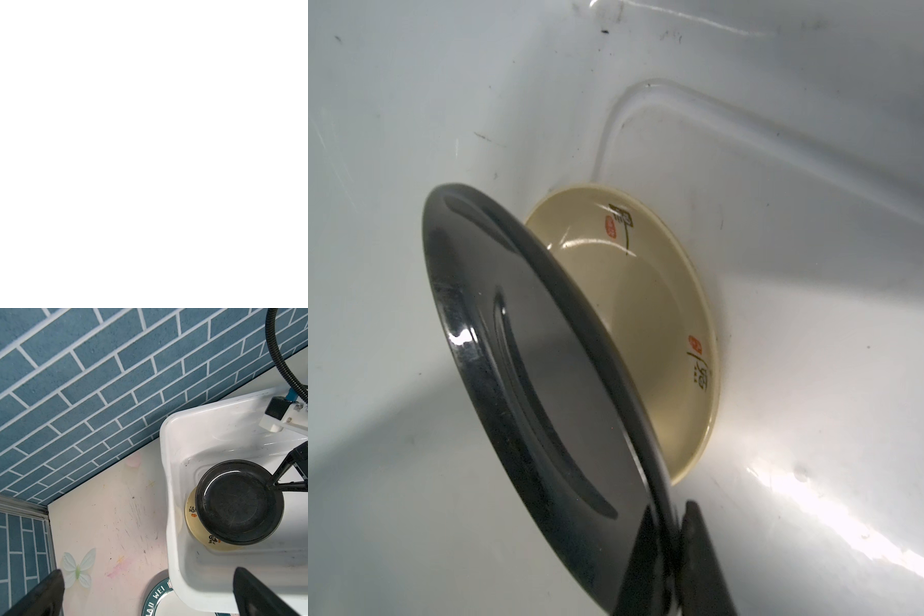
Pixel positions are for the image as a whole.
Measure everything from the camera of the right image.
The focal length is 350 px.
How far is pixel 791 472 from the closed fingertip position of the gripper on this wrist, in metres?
0.072

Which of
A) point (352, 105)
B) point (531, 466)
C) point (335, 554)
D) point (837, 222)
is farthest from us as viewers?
point (335, 554)

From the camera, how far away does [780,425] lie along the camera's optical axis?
131 mm

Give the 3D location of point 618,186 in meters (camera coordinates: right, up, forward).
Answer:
(0.003, 0.053, 0.168)

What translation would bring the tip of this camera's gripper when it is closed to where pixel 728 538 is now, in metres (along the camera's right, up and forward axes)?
(0.042, -0.051, 0.067)

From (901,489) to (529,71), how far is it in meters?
0.205

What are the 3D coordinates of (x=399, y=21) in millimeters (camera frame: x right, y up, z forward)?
(-67, 85, 127)

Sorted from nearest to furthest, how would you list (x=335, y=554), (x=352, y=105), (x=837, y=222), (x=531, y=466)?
(x=837, y=222), (x=352, y=105), (x=531, y=466), (x=335, y=554)

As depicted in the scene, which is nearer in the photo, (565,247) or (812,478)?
(812,478)

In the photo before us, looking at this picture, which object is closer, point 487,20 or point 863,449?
point 863,449

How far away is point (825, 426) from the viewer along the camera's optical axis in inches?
4.69

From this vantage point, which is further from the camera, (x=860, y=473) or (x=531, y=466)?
(x=531, y=466)

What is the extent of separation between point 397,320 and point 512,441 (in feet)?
0.260

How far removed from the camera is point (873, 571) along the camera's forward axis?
0.375 feet

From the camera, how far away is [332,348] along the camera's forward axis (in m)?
0.178

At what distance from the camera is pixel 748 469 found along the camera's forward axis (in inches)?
5.68

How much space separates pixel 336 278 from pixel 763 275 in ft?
0.570

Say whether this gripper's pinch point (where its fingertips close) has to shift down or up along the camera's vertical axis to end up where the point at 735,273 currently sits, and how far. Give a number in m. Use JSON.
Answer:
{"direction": "up", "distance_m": 0.067}

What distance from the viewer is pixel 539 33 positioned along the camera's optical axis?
0.481 feet

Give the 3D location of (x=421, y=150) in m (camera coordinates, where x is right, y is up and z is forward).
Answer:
(-0.073, 0.056, 0.149)

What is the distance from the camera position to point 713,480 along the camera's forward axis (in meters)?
0.158

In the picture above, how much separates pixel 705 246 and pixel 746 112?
0.048 m

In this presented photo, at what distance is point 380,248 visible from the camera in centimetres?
16.3

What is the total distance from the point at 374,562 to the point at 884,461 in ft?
0.774

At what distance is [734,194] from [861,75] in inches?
1.96

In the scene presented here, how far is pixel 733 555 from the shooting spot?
15.8 cm

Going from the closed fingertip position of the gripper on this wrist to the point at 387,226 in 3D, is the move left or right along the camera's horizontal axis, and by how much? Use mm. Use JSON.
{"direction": "left", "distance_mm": 105}
